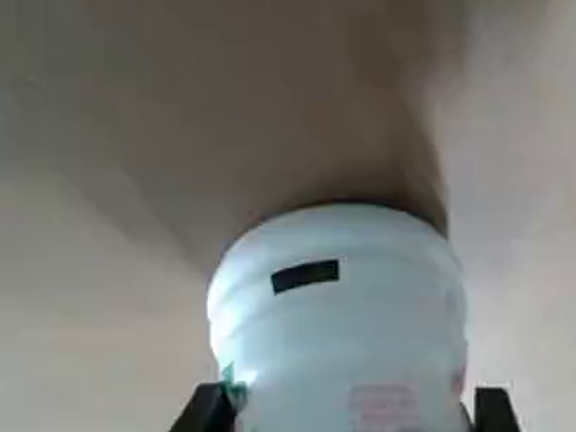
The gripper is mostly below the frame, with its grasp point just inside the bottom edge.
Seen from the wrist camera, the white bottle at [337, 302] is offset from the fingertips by 0.003 m to the left.
